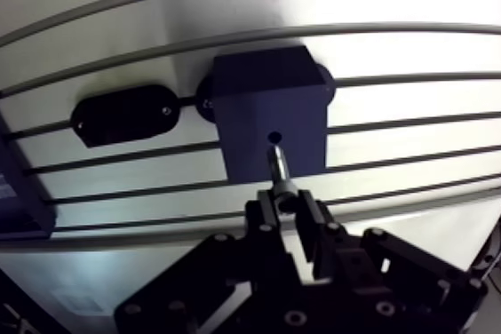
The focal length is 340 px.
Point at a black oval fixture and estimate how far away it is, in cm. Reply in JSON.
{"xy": [123, 115], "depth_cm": 28.3}
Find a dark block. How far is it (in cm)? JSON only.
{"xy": [251, 93], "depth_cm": 20.8}
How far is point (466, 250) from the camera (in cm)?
43.2
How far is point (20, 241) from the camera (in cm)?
43.0
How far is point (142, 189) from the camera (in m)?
0.367
